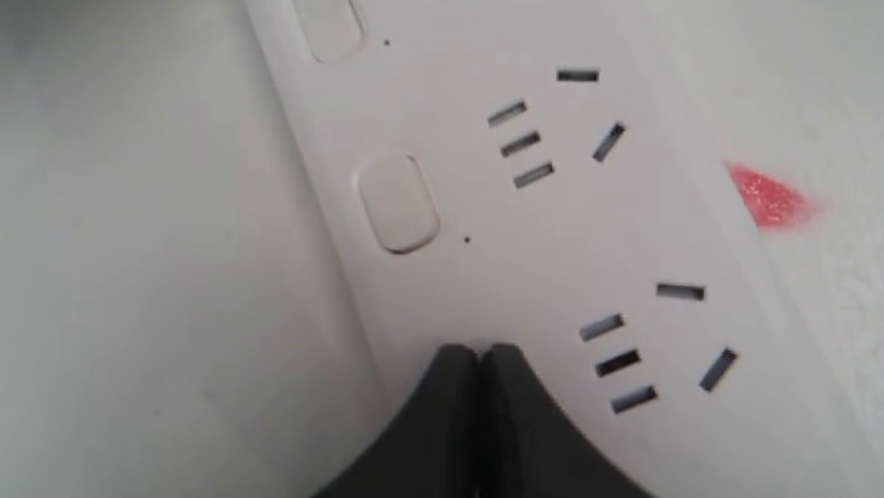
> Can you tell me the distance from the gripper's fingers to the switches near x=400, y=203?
Estimated at 4.4 cm.
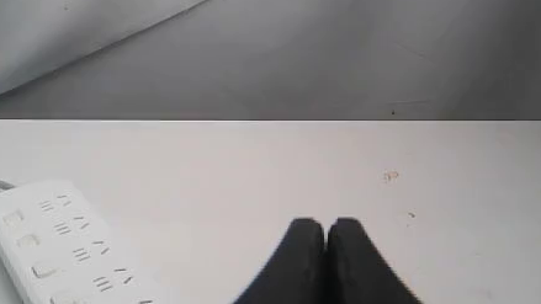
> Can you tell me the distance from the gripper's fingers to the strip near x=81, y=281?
Estimated at 34.5 cm.
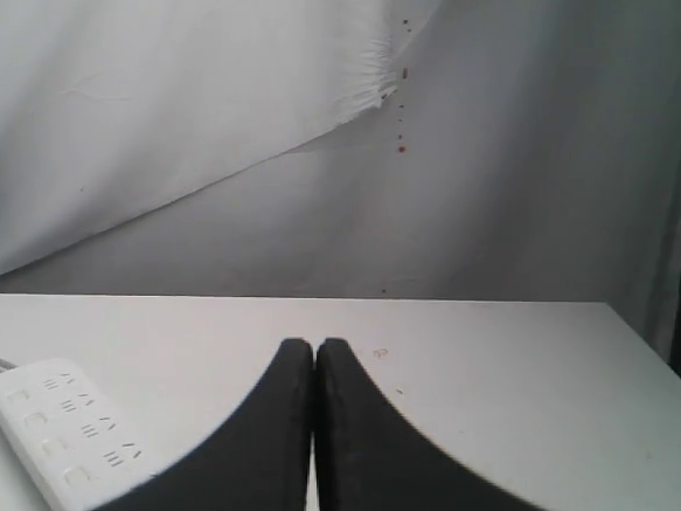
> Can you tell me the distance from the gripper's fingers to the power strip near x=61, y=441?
Estimated at 37.4 cm.
